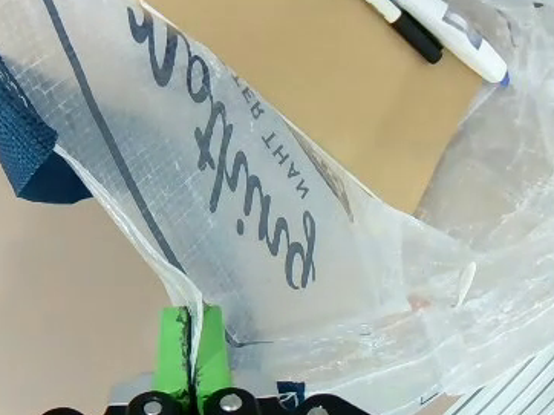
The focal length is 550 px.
If you measured straight from the flat brown card at (x=320, y=51) to pixel (x=332, y=29) with a ruler, what would you get in inches?
~0.3 inches
Which one is less deep in the scene, the flat brown card at (x=320, y=51) or pixel (x=213, y=374)?
Pixel (x=213, y=374)
Estimate the camera's range to pixel (x=68, y=371). In inches, please.
~15.1 inches
What is the direct line distance between pixel (x=213, y=374) and pixel (x=426, y=23) in inches?
~5.3 inches
